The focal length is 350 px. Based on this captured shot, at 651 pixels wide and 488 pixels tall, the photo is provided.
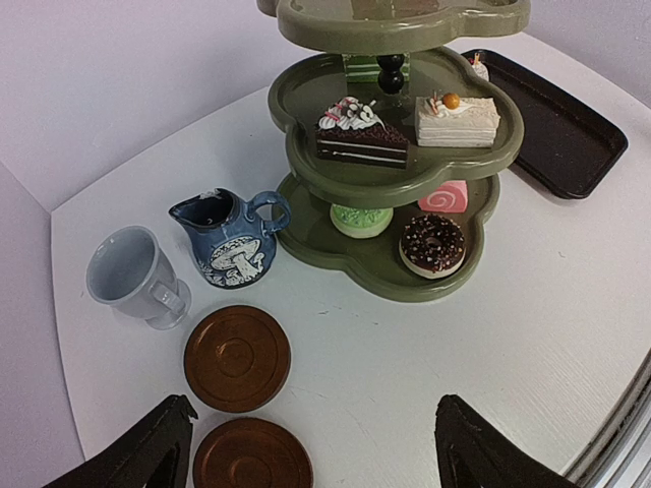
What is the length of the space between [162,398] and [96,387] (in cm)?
9.6

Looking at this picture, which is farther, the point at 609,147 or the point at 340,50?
the point at 609,147

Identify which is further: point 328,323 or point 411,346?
point 328,323

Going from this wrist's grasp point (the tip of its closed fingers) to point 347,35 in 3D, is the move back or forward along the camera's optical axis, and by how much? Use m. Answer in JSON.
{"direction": "forward", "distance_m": 0.062}

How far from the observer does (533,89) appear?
1.658 ft

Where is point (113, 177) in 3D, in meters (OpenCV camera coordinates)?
(-0.351, -0.105, 0.522)

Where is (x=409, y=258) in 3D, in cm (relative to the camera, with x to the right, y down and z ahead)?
(9.0, 2.0, 32.8)

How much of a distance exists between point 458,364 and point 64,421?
0.429 m

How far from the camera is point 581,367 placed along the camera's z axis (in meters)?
0.258

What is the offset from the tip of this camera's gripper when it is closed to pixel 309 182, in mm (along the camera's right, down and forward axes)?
(-5, -94, 161)

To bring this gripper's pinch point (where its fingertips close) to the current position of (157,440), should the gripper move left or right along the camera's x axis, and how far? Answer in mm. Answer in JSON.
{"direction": "left", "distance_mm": 39}

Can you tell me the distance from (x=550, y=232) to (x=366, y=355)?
10.33 inches

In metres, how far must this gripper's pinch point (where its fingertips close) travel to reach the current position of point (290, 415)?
0.223

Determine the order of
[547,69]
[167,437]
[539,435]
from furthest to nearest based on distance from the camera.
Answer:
[547,69]
[539,435]
[167,437]

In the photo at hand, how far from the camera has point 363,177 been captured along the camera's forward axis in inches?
10.06

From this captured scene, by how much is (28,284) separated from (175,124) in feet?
1.220

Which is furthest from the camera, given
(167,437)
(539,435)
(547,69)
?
(547,69)

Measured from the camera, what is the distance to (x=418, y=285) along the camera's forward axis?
0.329 metres

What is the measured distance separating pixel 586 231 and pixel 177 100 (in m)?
0.660

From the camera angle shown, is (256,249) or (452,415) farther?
(256,249)

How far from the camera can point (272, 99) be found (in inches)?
12.44

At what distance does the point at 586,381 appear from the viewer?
24.9 cm

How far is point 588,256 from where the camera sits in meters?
0.321

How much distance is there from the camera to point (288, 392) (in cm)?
29.8

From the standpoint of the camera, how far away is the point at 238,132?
1.725 feet

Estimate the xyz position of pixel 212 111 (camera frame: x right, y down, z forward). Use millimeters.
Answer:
(-196, -239, 601)

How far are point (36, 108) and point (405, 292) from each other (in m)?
0.595
